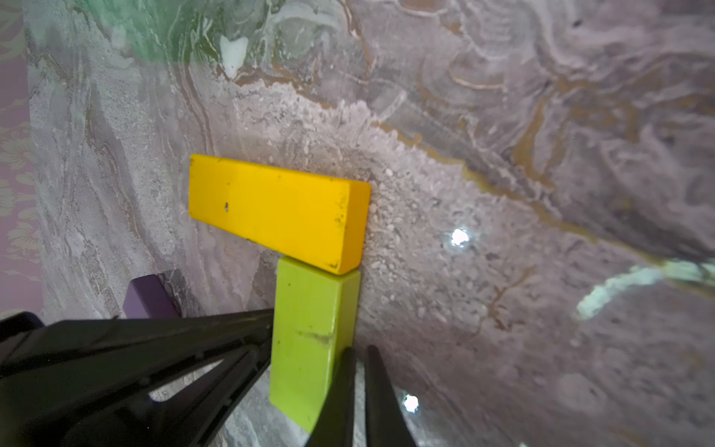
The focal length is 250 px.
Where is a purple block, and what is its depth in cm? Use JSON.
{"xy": [148, 296], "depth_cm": 16.5}
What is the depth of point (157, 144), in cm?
16.3
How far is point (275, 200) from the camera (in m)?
0.10
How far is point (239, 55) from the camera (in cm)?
11.9
